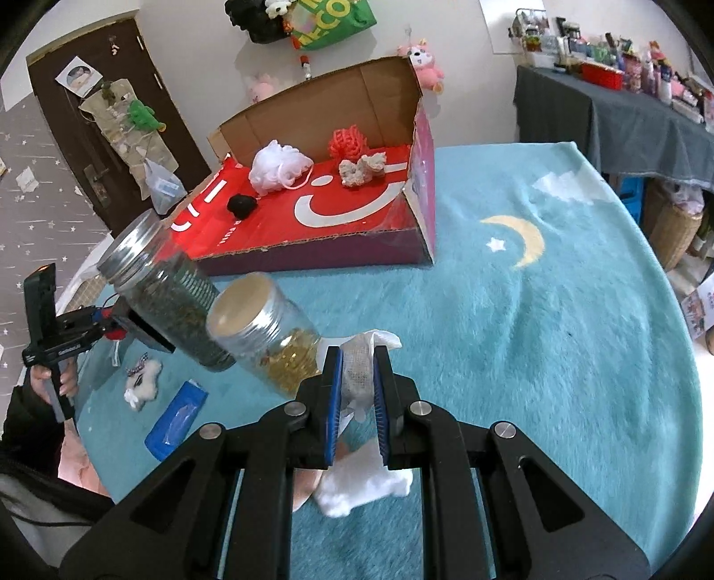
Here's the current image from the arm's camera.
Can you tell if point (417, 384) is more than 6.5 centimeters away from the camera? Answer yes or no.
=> Yes.
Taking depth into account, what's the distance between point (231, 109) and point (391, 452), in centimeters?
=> 169.1 centimeters.
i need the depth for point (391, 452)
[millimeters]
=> 66 millimeters.
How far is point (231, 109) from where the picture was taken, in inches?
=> 47.4 inches.
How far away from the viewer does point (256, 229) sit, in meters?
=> 0.326 meters.
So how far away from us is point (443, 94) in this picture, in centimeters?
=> 94.6 centimeters.
